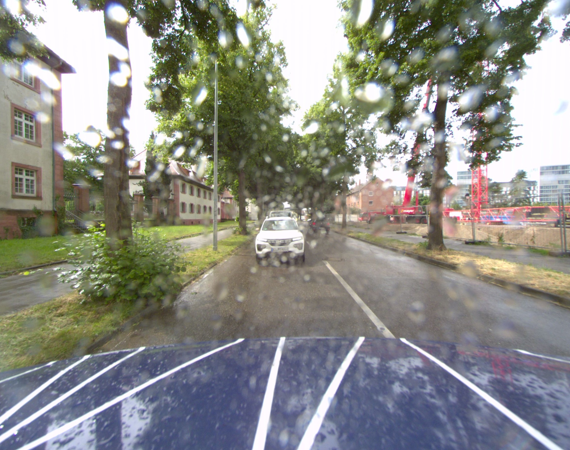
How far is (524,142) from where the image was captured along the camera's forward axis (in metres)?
7.28

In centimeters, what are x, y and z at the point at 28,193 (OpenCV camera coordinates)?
(-1696, -208, 1531)

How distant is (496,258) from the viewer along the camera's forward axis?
811 centimetres

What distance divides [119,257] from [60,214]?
16995 mm

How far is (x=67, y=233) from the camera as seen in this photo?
52.8ft

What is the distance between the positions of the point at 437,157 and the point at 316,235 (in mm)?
12254

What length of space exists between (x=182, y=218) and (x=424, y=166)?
32.3 meters

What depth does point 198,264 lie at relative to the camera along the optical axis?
7.57 metres

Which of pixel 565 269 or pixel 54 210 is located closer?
pixel 565 269

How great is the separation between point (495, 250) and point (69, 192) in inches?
994

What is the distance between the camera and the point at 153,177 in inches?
1129

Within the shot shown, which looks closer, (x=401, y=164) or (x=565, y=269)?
(x=565, y=269)

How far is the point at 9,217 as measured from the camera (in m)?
12.8

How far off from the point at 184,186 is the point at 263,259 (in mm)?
32838

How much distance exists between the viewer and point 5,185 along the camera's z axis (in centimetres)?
1259

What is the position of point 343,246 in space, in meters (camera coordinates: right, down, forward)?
(3.12, 1.15, 12.63)

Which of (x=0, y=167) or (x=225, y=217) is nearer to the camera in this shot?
(x=0, y=167)

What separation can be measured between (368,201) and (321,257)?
208ft

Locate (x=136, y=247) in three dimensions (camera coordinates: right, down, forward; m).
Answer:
(-2.71, 0.41, 4.26)

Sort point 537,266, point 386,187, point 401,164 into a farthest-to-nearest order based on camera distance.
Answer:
1. point 386,187
2. point 401,164
3. point 537,266

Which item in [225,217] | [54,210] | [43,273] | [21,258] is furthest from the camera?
[225,217]

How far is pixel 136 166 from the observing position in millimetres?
34280

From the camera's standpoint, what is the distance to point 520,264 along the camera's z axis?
281 inches
